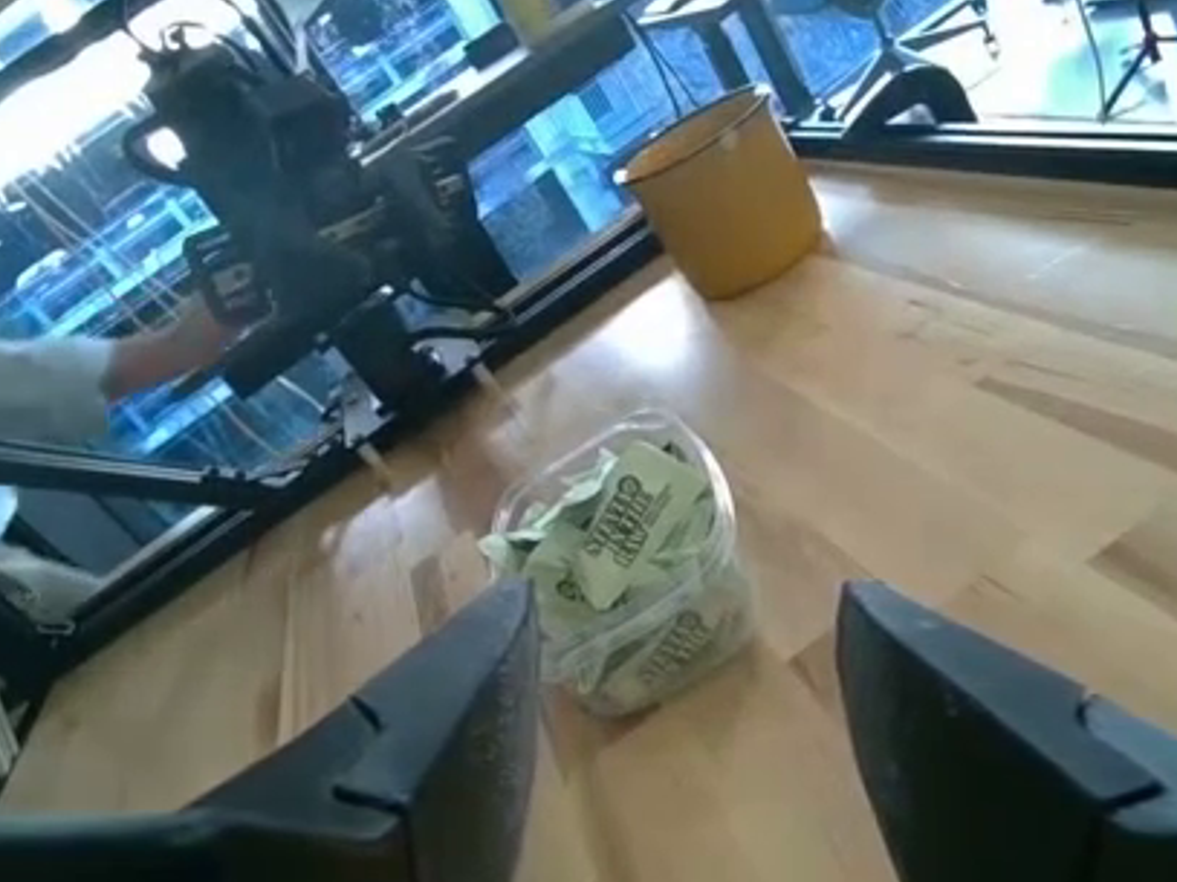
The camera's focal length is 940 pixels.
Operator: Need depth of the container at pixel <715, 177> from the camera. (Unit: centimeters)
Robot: In this image, the depth of the container at pixel <715, 177> is roughly 56.4 cm.
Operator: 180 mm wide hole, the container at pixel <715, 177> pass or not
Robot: Yes.
